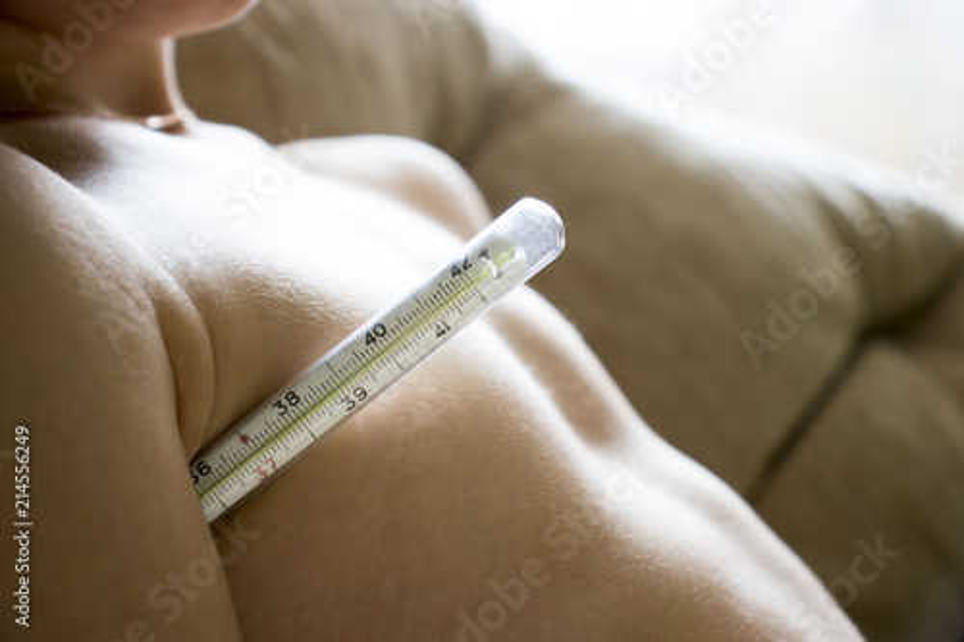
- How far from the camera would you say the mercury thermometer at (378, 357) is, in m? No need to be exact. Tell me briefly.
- About 0.25 meters.
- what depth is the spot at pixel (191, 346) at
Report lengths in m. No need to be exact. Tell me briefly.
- 0.23 meters or so.
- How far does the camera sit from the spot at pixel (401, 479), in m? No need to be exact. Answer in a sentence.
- It's 0.25 meters away.
